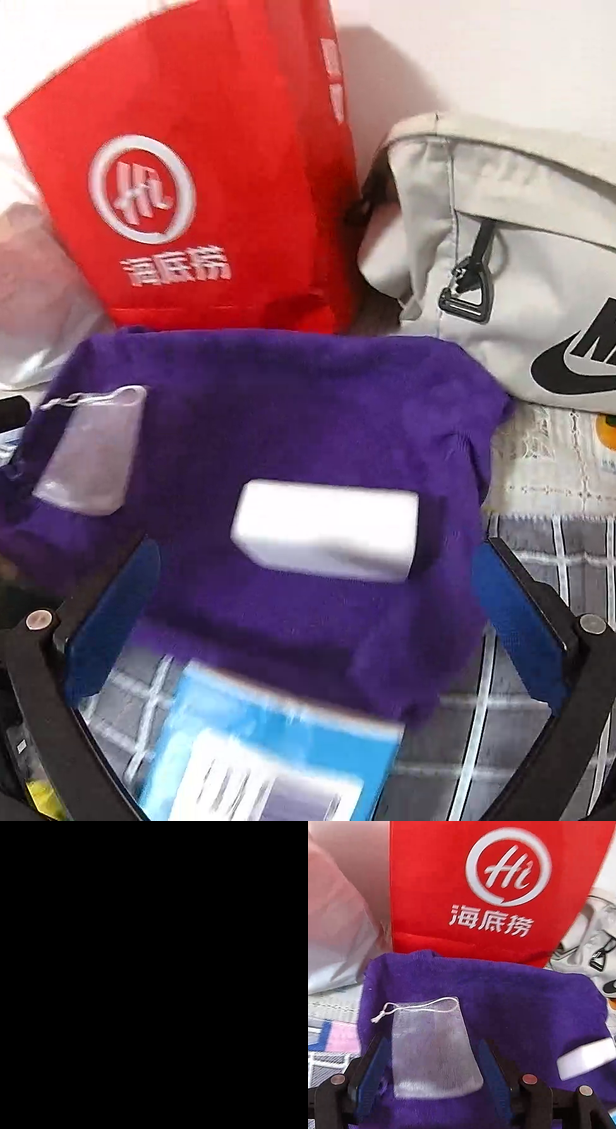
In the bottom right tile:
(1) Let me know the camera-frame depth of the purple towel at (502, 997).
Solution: About 265mm.
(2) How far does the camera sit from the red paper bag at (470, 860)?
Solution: About 163mm.
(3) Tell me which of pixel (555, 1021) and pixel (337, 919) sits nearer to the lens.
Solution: Pixel (337, 919).
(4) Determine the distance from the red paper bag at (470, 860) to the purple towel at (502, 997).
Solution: About 174mm.
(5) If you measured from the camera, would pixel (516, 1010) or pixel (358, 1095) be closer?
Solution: Pixel (358, 1095).
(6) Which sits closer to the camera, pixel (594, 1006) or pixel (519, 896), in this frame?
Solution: Pixel (519, 896).
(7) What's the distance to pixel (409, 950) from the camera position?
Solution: About 248mm.
